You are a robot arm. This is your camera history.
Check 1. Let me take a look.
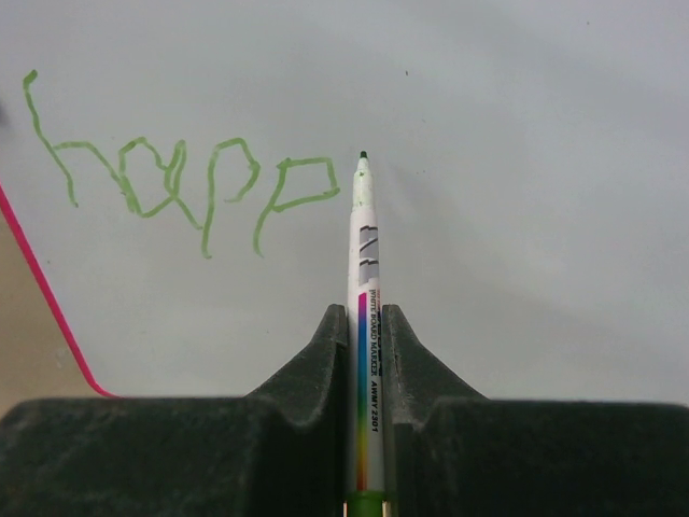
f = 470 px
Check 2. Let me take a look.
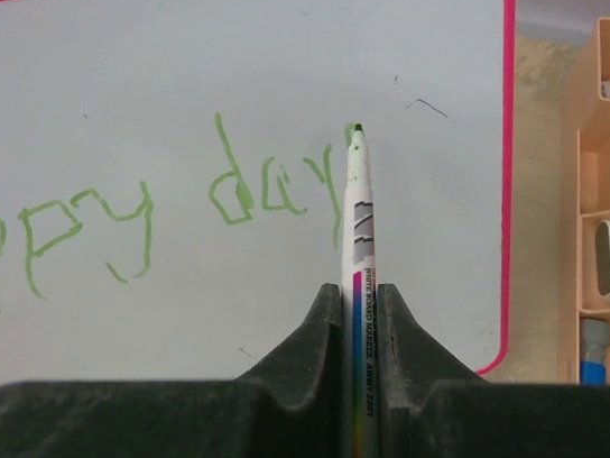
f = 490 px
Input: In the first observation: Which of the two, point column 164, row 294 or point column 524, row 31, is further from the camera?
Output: point column 164, row 294
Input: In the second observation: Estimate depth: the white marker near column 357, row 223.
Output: about 15.5 centimeters
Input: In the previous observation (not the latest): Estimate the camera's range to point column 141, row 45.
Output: about 19.9 centimeters
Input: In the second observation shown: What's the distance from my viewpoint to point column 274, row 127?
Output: about 25.8 centimeters
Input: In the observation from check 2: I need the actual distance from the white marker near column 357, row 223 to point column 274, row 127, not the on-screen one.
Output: about 11.9 centimeters
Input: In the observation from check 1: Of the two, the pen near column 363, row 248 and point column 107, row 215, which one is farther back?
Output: point column 107, row 215
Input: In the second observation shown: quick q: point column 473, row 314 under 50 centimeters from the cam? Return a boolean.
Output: true
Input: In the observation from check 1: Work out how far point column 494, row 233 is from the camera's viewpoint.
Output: about 23.4 centimeters
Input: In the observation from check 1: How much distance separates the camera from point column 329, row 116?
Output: about 20.8 centimeters
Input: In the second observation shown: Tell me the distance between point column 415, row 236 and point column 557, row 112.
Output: about 27.3 centimeters
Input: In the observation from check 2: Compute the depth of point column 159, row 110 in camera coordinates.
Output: about 25.3 centimeters
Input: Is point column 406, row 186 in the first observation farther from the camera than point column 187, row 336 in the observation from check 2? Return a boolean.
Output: false
